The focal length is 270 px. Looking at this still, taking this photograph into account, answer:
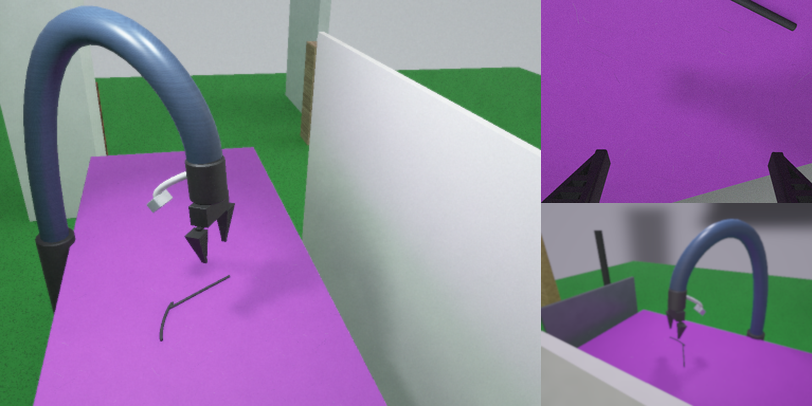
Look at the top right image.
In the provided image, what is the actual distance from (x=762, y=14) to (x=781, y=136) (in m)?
0.162

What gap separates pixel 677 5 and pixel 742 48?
67mm

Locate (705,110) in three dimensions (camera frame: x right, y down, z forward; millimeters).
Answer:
(31, 10, 286)

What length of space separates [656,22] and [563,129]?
0.187 metres

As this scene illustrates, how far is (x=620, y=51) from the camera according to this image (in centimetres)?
24.1

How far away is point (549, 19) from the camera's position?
22.4cm

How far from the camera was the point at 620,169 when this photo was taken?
0.381 meters

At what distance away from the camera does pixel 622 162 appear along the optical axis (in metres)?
0.368

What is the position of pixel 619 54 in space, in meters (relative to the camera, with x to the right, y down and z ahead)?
(-0.052, -0.042, 0.243)

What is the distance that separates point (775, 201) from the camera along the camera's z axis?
1.851 ft

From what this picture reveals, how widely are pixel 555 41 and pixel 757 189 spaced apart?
1.754 ft

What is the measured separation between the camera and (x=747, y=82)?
255 mm

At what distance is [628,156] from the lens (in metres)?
0.357

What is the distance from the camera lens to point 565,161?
1.227 feet

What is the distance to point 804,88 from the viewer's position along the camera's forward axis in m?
0.255

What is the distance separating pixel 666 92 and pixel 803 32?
0.136 meters

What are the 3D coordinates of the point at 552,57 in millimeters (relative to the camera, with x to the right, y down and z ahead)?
(-114, -41, 251)
